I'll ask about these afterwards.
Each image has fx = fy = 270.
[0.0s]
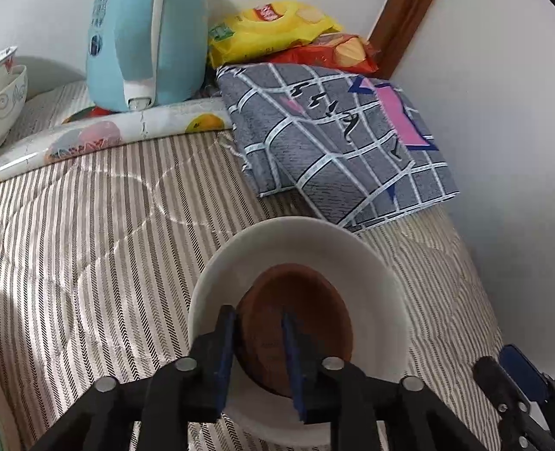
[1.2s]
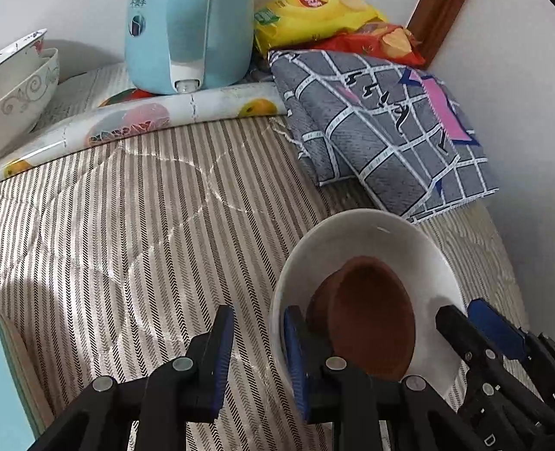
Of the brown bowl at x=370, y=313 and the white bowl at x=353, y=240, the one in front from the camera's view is the brown bowl.
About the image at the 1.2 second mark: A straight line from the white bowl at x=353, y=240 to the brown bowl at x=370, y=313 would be 43mm long.
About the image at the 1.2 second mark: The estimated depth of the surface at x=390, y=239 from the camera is 152mm.
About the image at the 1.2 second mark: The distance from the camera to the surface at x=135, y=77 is 227mm.
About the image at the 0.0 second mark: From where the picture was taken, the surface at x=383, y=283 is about 153mm away.
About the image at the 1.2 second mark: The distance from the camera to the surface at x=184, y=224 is 183mm.
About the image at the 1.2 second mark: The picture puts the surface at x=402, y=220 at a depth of 146mm.
